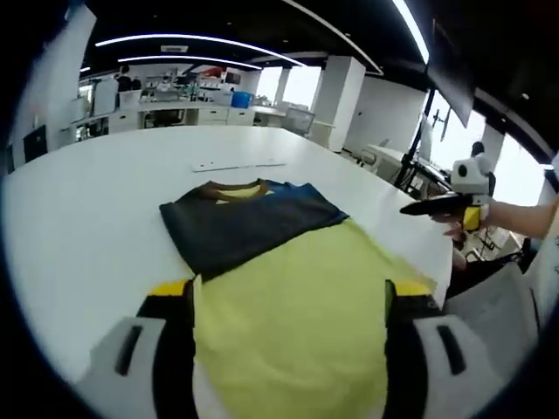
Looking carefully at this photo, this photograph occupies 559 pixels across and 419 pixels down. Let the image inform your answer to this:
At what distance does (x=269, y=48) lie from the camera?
3.969 meters

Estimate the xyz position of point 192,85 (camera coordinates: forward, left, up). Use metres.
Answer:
(4.284, 2.956, 3.665)

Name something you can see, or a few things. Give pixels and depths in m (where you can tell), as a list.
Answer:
- white table [78, 218]
- shirt [262, 262]: 0.235 m

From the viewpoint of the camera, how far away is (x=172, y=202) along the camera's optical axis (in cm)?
29.2

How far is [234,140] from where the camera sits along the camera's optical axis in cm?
70.6

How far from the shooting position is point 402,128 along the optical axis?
12.592 feet

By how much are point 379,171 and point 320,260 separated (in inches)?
104.54

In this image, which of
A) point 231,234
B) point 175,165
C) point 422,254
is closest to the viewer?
point 231,234

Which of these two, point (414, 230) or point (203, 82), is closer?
point (414, 230)

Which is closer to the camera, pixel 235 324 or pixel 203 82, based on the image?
pixel 235 324

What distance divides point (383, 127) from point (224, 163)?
5.021 metres

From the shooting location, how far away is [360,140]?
15.587 ft

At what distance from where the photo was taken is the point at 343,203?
1.470 feet

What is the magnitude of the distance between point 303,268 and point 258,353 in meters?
0.133

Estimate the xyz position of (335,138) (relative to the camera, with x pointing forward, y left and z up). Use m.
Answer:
(4.238, -1.187, 1.617)

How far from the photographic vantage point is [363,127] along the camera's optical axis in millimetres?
4586

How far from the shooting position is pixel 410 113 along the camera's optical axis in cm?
356.0

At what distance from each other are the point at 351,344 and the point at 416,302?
0.460 feet
